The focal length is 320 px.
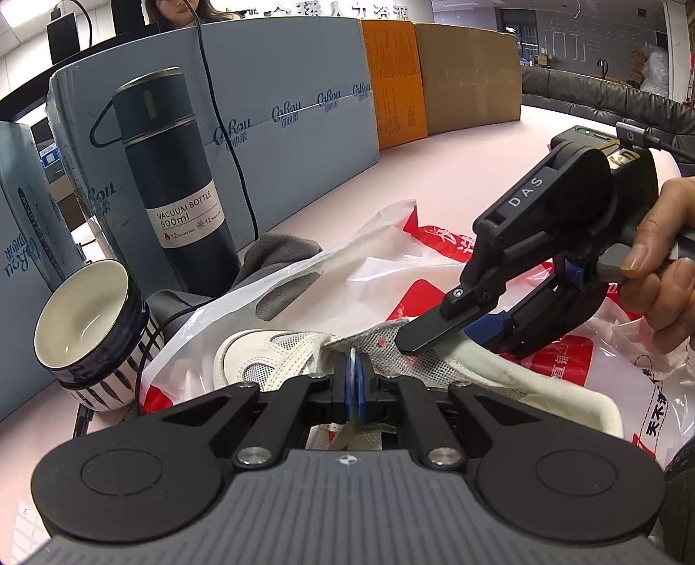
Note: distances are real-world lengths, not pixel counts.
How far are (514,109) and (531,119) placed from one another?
12.0cm

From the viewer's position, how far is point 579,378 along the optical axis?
0.167m

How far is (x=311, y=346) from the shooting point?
0.169 metres

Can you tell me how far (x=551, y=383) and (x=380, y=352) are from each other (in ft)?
0.302

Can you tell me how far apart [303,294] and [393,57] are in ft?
1.884

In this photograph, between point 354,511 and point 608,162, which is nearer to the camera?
point 354,511

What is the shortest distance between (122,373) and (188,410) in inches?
6.91

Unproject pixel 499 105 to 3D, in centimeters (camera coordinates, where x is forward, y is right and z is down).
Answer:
(76.1, 43.6, -51.2)

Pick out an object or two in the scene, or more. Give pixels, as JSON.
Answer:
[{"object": "white lace", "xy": [353, 363]}]

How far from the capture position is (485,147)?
0.614 meters

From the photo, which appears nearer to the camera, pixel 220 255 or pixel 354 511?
pixel 354 511

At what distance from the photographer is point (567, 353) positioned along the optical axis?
0.186 meters

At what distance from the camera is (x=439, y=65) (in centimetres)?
61.7

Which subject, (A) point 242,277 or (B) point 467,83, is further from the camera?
(B) point 467,83

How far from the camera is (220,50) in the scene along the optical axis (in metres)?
0.272

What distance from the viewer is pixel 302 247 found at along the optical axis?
0.931 ft

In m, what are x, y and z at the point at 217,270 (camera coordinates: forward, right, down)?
(0.278, -0.119, -0.012)

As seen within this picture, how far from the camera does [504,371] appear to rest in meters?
0.148
